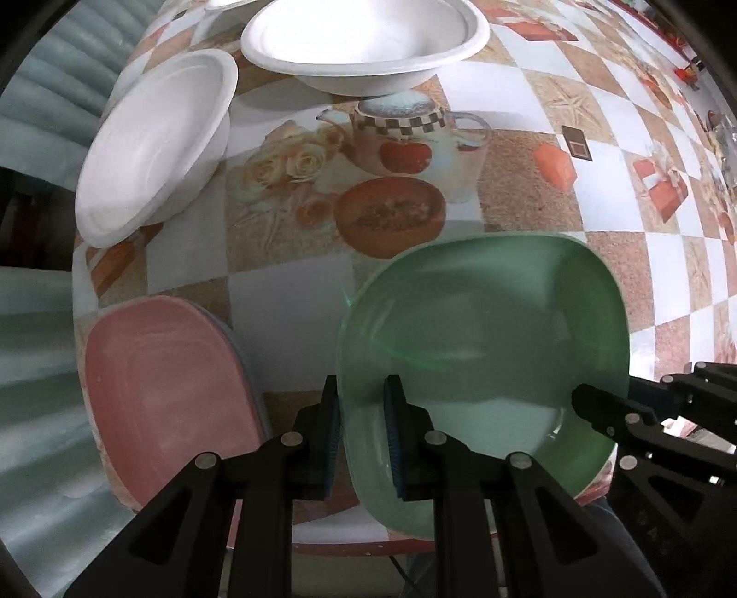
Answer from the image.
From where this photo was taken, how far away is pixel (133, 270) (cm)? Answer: roughly 12.5 cm
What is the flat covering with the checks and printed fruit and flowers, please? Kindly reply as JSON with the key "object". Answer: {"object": "tablecloth"}
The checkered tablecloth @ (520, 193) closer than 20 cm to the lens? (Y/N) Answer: Y
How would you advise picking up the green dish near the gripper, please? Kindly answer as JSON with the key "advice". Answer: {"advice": "Grip it gently by the rim with one finger inside and one outside, then lift it slowly and keep it level."}
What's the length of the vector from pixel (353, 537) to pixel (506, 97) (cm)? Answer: roughly 25.7 cm
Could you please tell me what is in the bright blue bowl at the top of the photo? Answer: That bowl is white, and looks empty.
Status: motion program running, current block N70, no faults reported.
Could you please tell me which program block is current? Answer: The current program block is N70.
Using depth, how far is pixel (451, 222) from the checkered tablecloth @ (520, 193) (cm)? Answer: roughly 4.0 cm
